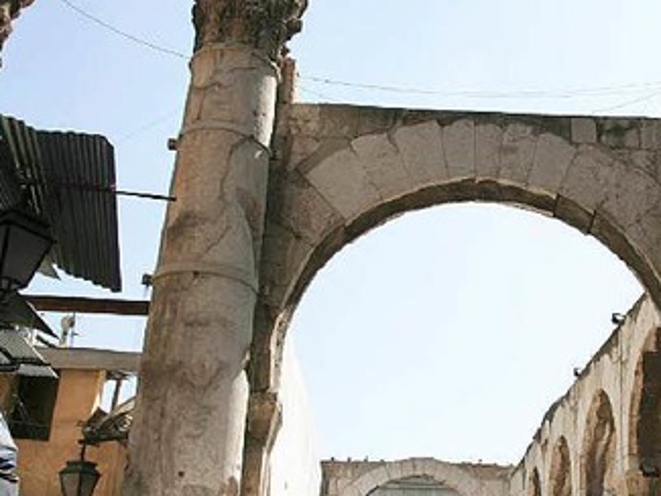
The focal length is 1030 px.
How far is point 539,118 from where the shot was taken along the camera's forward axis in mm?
10799

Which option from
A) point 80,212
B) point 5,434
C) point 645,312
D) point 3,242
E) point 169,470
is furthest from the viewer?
point 645,312

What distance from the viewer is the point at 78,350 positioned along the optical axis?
16.2 m

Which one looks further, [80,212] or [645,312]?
[645,312]

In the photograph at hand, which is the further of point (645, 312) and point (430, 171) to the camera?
point (645, 312)

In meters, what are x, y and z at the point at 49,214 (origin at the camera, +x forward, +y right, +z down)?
(6.69, -1.74, -0.21)

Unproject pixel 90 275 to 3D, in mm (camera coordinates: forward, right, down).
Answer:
(7237, -1621, 190)

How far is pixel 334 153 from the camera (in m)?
10.7

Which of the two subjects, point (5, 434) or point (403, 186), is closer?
point (5, 434)

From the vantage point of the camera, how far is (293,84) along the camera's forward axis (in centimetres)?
1130

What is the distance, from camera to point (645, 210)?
1043cm

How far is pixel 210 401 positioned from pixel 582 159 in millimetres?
4681

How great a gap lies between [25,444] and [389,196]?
7836 mm

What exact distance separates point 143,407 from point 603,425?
13.0 meters

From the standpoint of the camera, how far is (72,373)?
51.9 feet

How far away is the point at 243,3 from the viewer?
1023cm

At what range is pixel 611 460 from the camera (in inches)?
766

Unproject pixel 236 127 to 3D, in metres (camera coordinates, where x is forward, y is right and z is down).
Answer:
(9.83, -0.86, -1.13)

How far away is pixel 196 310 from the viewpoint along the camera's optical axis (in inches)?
356

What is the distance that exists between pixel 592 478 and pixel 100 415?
10.2 metres

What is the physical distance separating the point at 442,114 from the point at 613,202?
79.6 inches

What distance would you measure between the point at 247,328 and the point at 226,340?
1.05 ft

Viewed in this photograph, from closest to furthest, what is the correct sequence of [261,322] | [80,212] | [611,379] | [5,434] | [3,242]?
[5,434] → [3,242] → [80,212] → [261,322] → [611,379]
